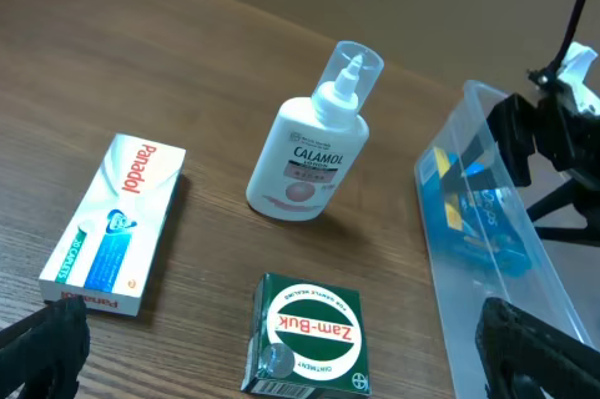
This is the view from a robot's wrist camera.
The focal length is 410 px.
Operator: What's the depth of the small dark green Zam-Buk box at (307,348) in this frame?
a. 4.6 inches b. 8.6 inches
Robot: b
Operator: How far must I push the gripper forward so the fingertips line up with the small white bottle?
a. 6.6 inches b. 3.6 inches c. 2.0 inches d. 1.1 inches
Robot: a
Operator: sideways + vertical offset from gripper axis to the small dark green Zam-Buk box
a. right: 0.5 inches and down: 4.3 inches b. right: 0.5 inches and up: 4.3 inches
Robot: a
